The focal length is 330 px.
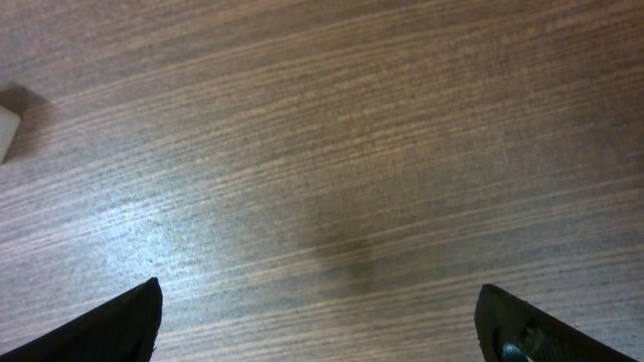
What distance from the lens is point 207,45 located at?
0.163 metres

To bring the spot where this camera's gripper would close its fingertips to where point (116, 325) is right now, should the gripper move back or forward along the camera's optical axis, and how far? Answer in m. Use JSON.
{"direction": "back", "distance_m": 0.021}

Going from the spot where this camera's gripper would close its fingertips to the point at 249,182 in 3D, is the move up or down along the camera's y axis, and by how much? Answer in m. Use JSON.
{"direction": "up", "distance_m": 0.034}

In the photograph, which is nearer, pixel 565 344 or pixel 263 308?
pixel 565 344

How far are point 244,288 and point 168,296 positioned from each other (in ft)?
0.130

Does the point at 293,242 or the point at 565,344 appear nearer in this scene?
the point at 565,344

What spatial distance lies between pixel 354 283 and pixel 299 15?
13.0cm

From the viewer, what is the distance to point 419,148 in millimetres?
148

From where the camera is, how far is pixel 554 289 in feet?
0.453

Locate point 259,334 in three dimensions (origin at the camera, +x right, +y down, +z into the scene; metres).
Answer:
(-0.028, 0.074, 0.155)

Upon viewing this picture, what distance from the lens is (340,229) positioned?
5.95 inches

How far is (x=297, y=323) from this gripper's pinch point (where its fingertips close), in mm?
67

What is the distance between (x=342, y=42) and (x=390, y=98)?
35mm

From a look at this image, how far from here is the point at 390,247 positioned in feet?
0.485

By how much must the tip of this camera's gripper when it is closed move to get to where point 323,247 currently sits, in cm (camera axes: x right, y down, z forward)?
(0.2, -0.3, 5.7)

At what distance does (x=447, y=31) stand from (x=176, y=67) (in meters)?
0.133

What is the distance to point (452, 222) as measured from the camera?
14.5 centimetres

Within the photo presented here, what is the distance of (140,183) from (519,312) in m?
0.167

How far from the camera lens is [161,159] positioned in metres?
0.165

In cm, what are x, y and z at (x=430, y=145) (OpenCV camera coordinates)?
(5.0, -1.6, 14.7)

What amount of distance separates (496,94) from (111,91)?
190 mm

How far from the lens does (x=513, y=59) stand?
14.4 centimetres

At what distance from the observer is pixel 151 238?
16.4cm

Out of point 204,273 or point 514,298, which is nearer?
point 514,298

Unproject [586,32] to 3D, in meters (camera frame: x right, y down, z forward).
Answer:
(0.116, -0.064, 0.140)
